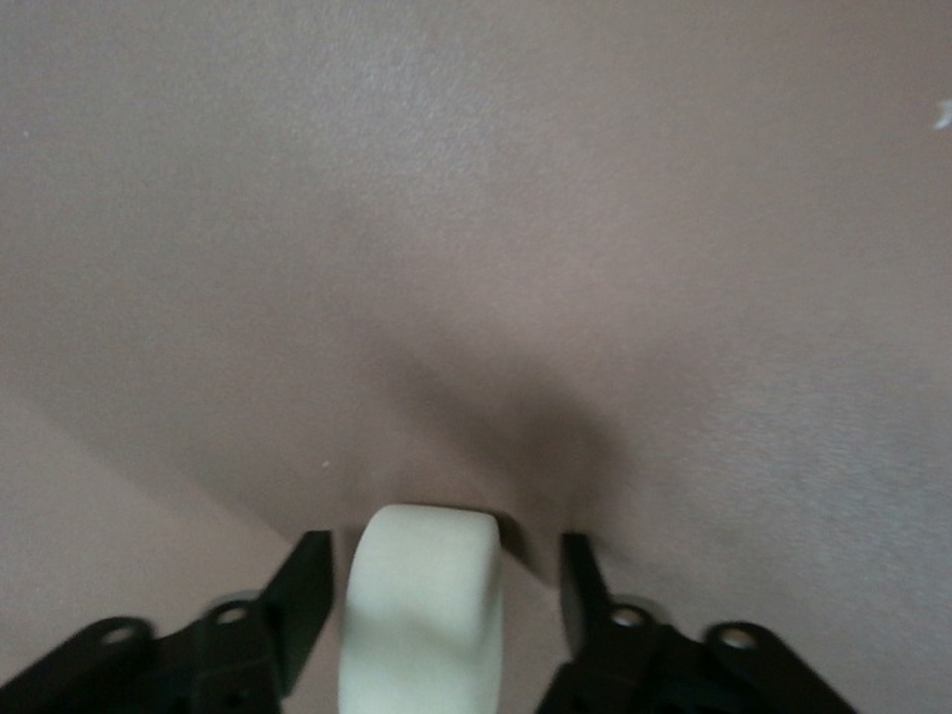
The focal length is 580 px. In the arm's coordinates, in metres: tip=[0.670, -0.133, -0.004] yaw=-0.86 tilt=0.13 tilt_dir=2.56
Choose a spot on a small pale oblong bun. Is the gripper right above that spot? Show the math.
Small pale oblong bun: pixel (420, 610)
Going straight down, the gripper lands at: (444, 581)
Error right in the picture ~ 0.004 m
Error up in the picture ~ 0.017 m (measured in the arm's xy plane; from this camera angle, the point appears below the landing spot)
Picture right, in the arm's axes = (cos(yaw), sin(yaw)) = (cos(-0.86), sin(-0.86)) = (0.652, -0.758)
Picture up, in the arm's axes = (-sin(yaw), cos(yaw)) = (0.758, 0.652)
Move = error right * picture right + error up * picture up = 0.004 * (0.652, -0.758) + 0.017 * (0.758, 0.652) = (0.015, 0.008) m
Goal = tip + move = (0.670, -0.133) + (0.015, 0.008) = (0.685, -0.125) m
Length of the move = sqrt(0.015**2 + 0.008**2) = 0.017 m
Lined up (within 0.02 m)? 0.017 < 0.02, so yes
